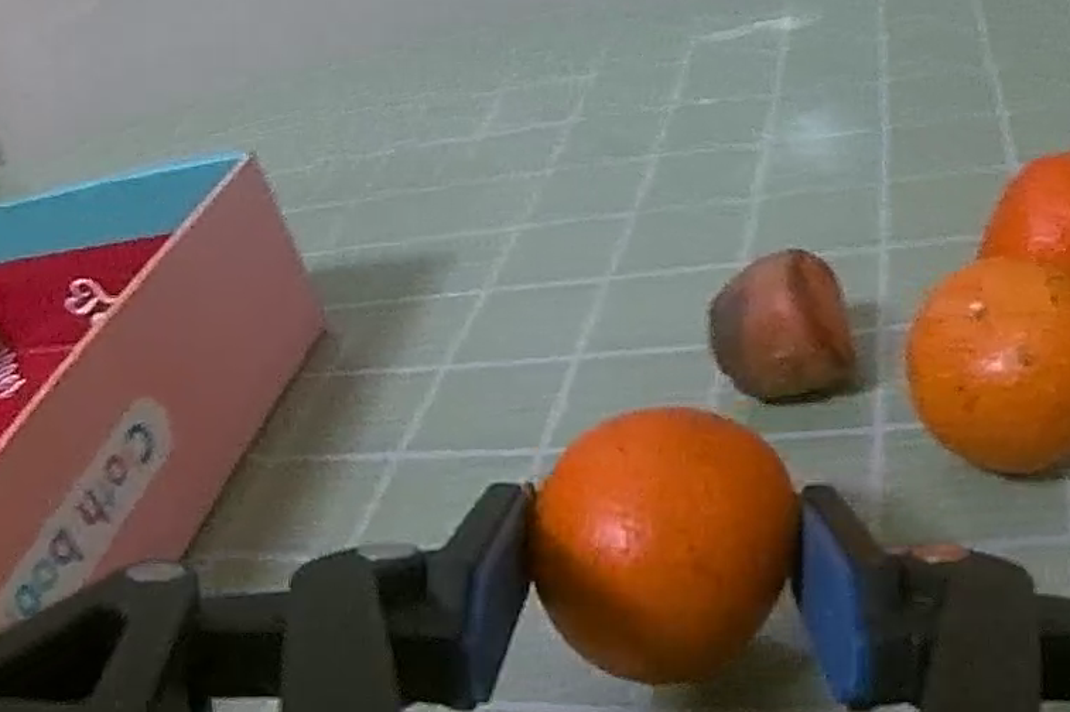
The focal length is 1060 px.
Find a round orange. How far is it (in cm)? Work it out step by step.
Pixel: (669, 513)
Opposite edges: (596, 665), (721, 416)
Apparent size = sqrt((721 - 596)^2 + (665 - 416)^2) = 279 px
True size: about 3.4 cm
Distance = focal length * true size / apparent size = 1060 * 3.4 / 279 = 12.9 cm
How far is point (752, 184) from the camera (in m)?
0.307
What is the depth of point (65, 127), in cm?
61.6
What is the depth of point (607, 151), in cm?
35.0
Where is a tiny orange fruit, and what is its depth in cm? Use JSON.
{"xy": [1069, 214], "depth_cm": 19.6}
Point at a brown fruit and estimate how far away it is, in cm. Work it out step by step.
Pixel: (778, 322)
Opposite edges: (764, 255), (793, 398)
Apparent size = sqrt((793 - 764)^2 + (398 - 255)^2) = 146 px
True size: about 3.0 cm
Distance = focal length * true size / apparent size = 1060 * 3.0 / 146 = 21.8 cm
